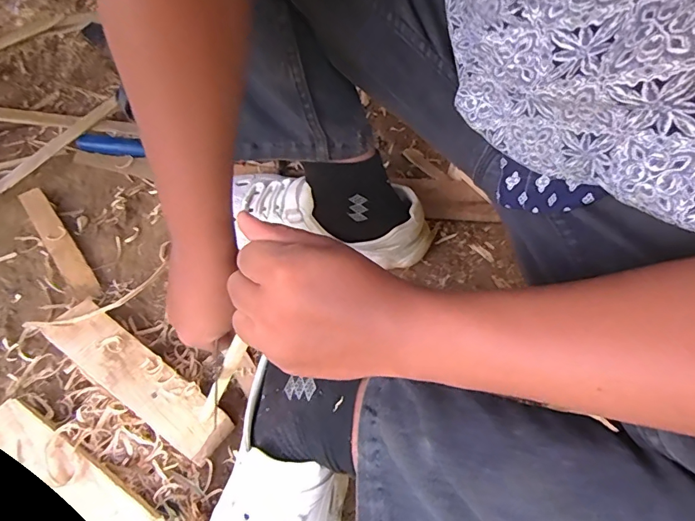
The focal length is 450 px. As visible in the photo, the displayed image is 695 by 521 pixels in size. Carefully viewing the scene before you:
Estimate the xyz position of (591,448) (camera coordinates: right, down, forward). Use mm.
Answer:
(131, 101, 241)

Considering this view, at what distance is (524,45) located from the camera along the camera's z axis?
0.220 meters

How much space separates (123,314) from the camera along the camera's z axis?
52.9cm

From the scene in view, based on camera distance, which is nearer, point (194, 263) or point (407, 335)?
point (407, 335)

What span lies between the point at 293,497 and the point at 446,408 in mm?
149

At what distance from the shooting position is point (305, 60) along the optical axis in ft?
1.298

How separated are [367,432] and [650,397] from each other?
0.178 metres

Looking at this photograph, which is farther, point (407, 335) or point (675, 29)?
point (407, 335)

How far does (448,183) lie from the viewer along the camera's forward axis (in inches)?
24.38

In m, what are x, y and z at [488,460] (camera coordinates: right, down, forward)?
(0.081, 0.115, 0.257)

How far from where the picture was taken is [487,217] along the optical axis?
1.974 feet

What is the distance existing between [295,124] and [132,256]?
0.955 feet

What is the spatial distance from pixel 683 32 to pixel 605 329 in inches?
4.91

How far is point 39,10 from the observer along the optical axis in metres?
0.784

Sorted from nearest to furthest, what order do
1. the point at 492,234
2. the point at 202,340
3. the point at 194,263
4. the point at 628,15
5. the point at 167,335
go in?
the point at 628,15 → the point at 194,263 → the point at 202,340 → the point at 167,335 → the point at 492,234

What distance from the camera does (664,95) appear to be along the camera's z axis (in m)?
0.174

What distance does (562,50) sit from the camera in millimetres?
212

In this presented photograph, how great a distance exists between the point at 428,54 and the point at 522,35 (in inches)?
5.38

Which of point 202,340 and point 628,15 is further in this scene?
point 202,340

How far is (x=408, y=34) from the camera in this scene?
339mm

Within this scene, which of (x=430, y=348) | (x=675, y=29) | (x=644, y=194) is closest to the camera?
(x=675, y=29)

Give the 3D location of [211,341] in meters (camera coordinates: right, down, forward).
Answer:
(-0.115, 0.069, 0.379)

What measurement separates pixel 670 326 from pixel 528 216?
0.154 metres
